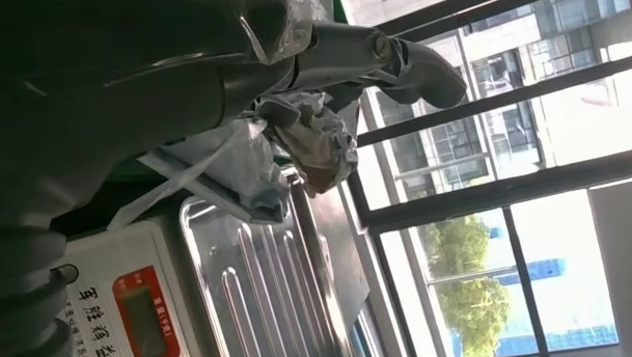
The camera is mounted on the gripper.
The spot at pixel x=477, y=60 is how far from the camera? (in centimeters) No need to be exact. 250cm
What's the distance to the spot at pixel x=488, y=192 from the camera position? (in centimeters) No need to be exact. 257cm
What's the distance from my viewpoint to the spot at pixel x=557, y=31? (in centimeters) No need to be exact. 227cm
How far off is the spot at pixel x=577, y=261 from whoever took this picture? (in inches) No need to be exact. 97in
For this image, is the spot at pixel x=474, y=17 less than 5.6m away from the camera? yep
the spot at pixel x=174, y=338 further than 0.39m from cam nope
